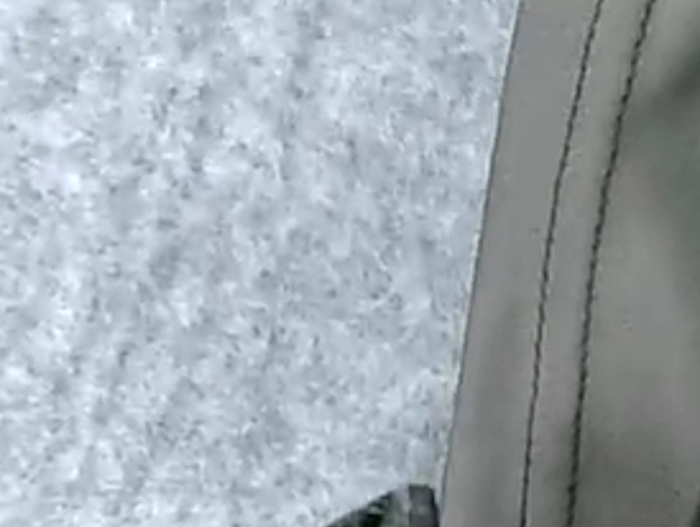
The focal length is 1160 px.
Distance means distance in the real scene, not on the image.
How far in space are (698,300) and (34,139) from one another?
0.313ft

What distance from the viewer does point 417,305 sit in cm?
16.3

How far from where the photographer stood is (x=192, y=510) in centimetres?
16.4

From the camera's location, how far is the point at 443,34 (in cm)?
16.7

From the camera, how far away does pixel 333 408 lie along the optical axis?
0.535 ft

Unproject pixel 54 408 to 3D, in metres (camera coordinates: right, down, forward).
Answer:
(-0.041, 0.020, 0.168)

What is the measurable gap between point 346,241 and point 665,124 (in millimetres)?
48

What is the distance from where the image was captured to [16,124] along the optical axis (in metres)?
0.173

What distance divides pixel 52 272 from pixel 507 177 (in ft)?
0.220

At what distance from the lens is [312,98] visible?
0.168 meters

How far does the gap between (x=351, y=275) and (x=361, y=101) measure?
0.97 inches

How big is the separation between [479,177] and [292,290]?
0.031m

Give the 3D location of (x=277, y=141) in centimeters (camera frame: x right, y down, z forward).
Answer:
(-1.0, -1.7, 16.8)

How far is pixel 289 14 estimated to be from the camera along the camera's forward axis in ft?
0.556

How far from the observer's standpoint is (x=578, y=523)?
0.142 metres

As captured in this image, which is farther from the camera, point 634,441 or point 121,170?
point 121,170

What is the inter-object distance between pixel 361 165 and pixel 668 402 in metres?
0.055

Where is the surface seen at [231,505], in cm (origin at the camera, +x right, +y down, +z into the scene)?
(-1.7, 3.4, 16.3)

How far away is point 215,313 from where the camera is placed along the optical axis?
166mm
